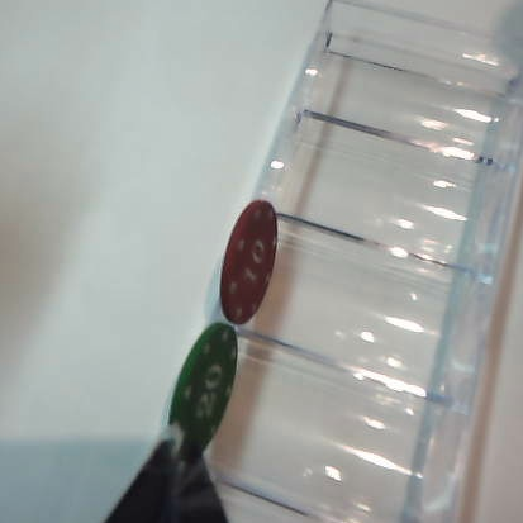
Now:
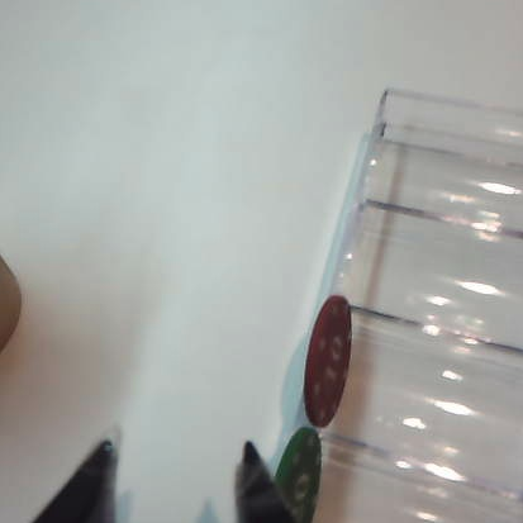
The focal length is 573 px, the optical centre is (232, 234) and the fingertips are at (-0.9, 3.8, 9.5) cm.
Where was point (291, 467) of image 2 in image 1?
[200, 356]
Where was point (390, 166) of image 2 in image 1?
[333, 78]
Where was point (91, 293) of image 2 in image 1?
[20, 193]
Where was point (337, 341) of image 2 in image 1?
[259, 244]
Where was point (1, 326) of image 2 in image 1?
out of view
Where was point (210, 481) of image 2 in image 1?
[130, 372]
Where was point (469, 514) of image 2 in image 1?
[373, 408]
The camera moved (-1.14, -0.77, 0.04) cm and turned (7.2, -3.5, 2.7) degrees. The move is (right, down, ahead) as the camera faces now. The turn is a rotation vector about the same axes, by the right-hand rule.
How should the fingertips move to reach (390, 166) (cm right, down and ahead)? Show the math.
Match in image 1: (333, 78)
Lens distortion: small
Without the rotation = (333, 78) rotated by (-7.2, 3.5, -2.7) degrees = (361, 146)
Disparity in x = 361 - 390 = -29 px
Pixels from centre = 361 - 232 = 129 px
Depth = (focal length · move right - pixels from centre · move ahead) / disparity = (573 · (-1.14) - 129 · 0.04) / (-29) = (-653.22 - 5.16) / (-29) = -658.38 / (-29) = 22.7 cm
Right of the camera = (x - centre x) · depth / focal length = (390 - 232) · 22.7 / 573 = 6.3 cm
Down from the camera = (y - centre y) · depth / focal length = (166 - 234) · 22.7 / 573 = -2.7 cm
Offset = (right, down, depth) - fingertips = (6.3, -2.7, 22.7) - (-0.9, 3.8, 9.5) = (7.2, -6.5, 13.2) cm
Between the fingers? no
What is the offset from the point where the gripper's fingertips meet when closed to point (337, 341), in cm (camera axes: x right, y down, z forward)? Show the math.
Match in image 1: (259, 244)
Lens distortion: small
Without the rotation = (259, 244) rotated by (-7.2, 3.5, -2.7) degrees = (297, 315)
Disparity in x = 297 - 337 = -40 px
Pixels from centre = 297 - 232 = 65 px
Depth = (focal length · move right - pixels from centre · move ahead) / disparity = (573 · (-1.14) - 65 · 0.04) / (-40) = (-653.22 - 2.6) / (-40) = -655.82 / (-40) = 16.4 cm
Right of the camera = (x - centre x) · depth / focal length = (337 - 232) · 16.4 / 573 = 3.0 cm
Down from the camera = (y - centre y) · depth / focal length = (341 - 234) · 16.4 / 573 = 3.1 cm
Offset = (right, down, depth) - fingertips = (3.0, 3.1, 16.4) - (-0.9, 3.8, 9.5) = (3.9, -0.7, 6.9) cm
Between the fingers? no
